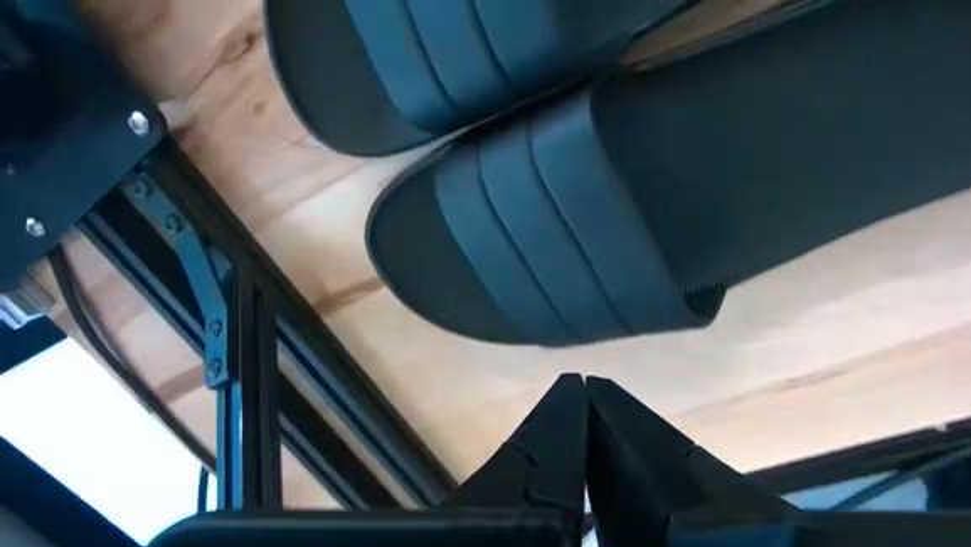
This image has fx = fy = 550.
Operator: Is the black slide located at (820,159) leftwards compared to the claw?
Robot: No.
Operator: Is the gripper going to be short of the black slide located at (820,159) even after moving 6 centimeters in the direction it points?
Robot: Yes.
